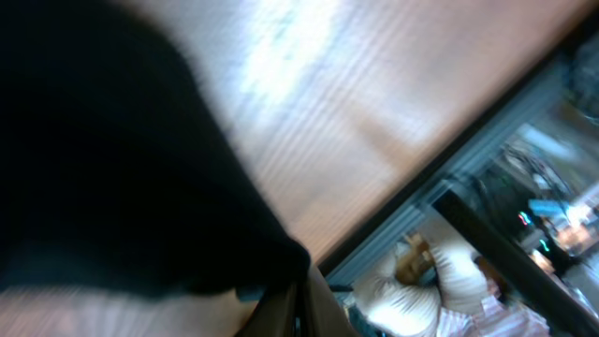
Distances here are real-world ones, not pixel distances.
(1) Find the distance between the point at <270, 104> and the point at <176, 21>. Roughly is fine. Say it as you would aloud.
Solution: six centimetres
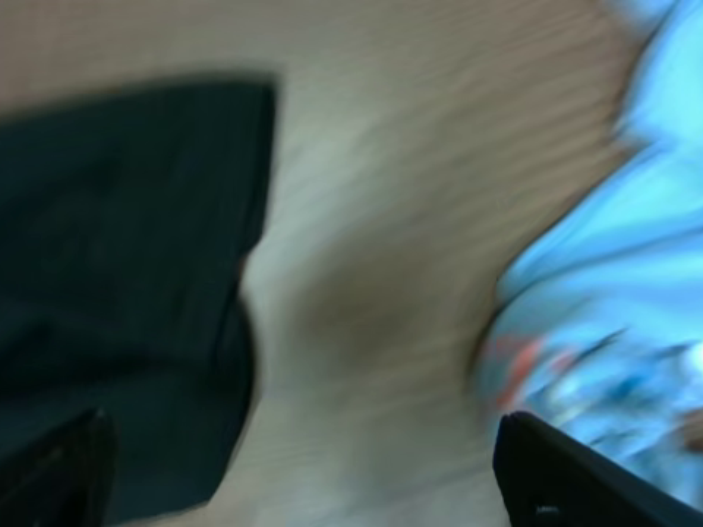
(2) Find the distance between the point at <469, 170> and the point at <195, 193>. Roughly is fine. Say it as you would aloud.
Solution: fifteen centimetres
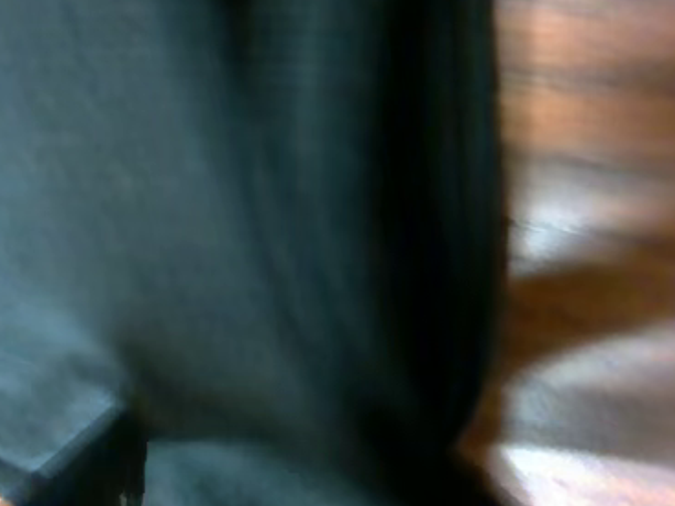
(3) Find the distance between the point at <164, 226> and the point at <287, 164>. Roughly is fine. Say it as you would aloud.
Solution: three centimetres
